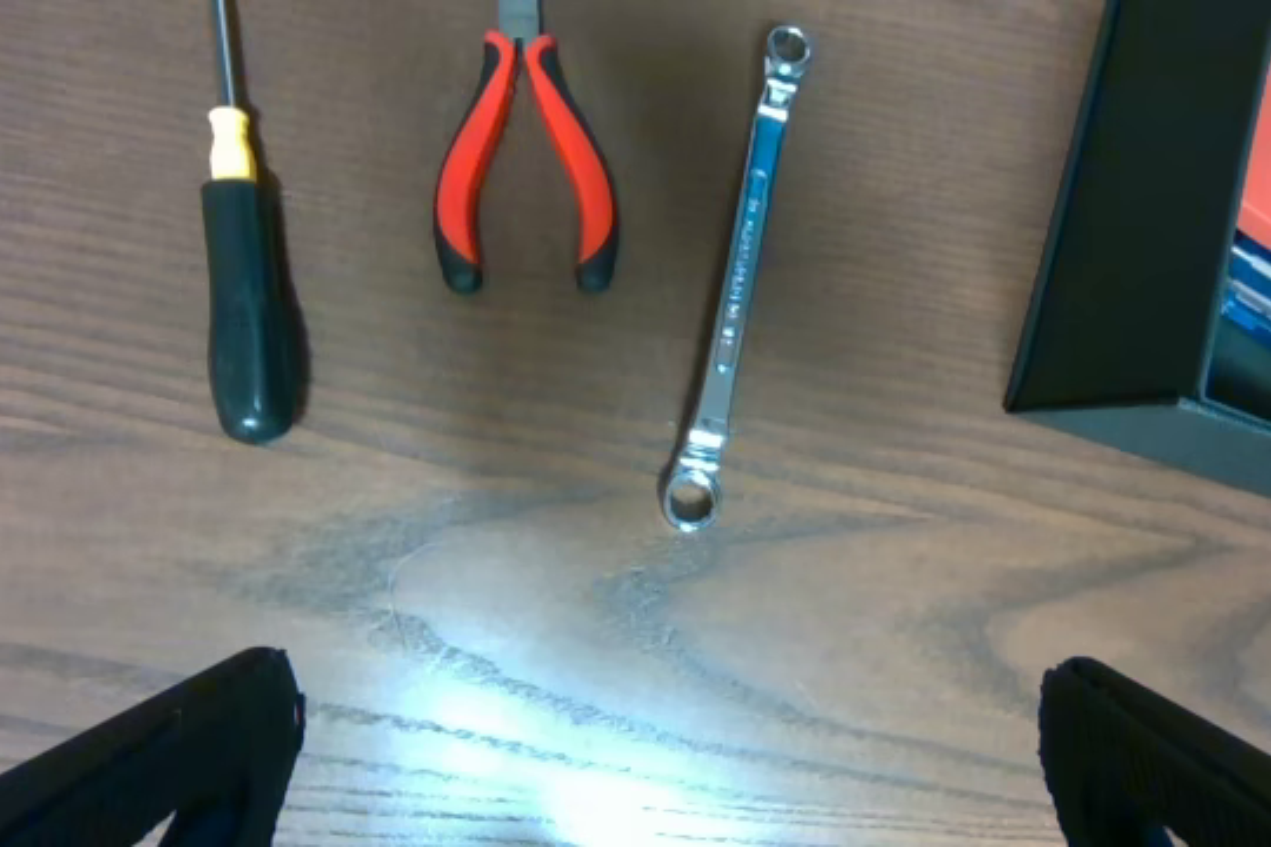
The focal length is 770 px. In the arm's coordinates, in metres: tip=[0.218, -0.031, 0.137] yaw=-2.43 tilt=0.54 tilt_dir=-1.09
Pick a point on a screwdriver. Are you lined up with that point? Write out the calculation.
Screwdriver: pixel (253, 318)
Where the gripper would land: (605, 563)
Error right in the image ~ -0.102 m
Error up in the image ~ 0.070 m
Image right, in the arm's axes = (cos(yaw), sin(yaw)) = (cos(-2.43), sin(-2.43)) = (-0.757, -0.653)
Image up, in the arm's axes = (-sin(yaw), cos(yaw)) = (0.653, -0.757)
Move = error right * image right + error up * image up = -0.102 * (-0.757, -0.653) + 0.070 * (0.653, -0.757) = (0.123, 0.014) m
Target = tip + move = (0.218, -0.031) + (0.123, 0.014) = (0.341, -0.017) m
Length of the move = sqrt(0.123**2 + 0.014**2) = 0.124 m
Lined up (within 0.02 m)? 0.124 >= 0.02, so no
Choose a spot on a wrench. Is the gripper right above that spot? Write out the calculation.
Wrench: pixel (693, 481)
Where the gripper would land: (605, 563)
Error right in the image ~ 0.027 m
Error up in the image ~ 0.027 m
Image right, in the arm's axes = (cos(yaw), sin(yaw)) = (cos(-2.43), sin(-2.43)) = (-0.757, -0.653)
Image up, in the arm's axes = (-sin(yaw), cos(yaw)) = (0.653, -0.757)
Move = error right * image right + error up * image up = 0.027 * (-0.757, -0.653) + 0.027 * (0.653, -0.757) = (-0.003, -0.038) m
Target = tip + move = (0.218, -0.031) + (-0.003, -0.038) = (0.215, -0.069) m
Length of the move = sqrt((-0.003)**2 + (-0.038)**2) = 0.038 m
Lined up (within 0.02 m)? 0.038 >= 0.02, so no
